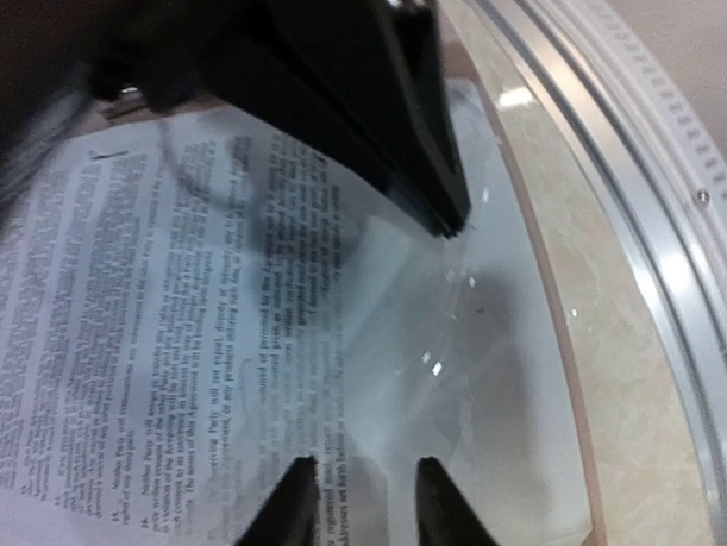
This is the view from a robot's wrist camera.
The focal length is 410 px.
**Question:** The printed sheets located at (167, 345) is how far from the camera? Roughly is fine.
**Answer:** Somewhere near 15 centimeters.

**Question:** I'm wondering how far the files located at (143, 345) is from the printed sheets located at (167, 345). Roughly is fine.
**Answer:** It comes to 1 centimeter.

**Question:** Does point (182, 280) lie farther from the camera than point (301, 447)? Yes or no?
**Answer:** yes

